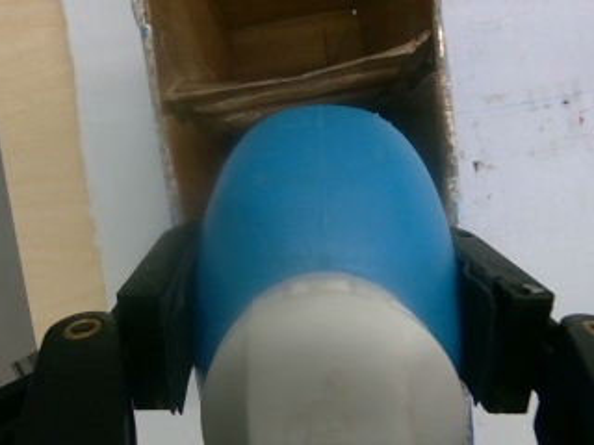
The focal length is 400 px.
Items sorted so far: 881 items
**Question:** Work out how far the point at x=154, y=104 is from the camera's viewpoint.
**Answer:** 150 mm

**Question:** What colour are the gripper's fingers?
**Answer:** The gripper's fingers are black.

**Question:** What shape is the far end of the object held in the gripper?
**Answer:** It is smoothly rounded, like a dome.

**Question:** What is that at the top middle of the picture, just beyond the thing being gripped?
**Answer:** It looks like an open cardboard box with a brown inside.

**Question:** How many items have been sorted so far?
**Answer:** 881 items

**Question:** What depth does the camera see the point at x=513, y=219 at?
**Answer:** 308 mm

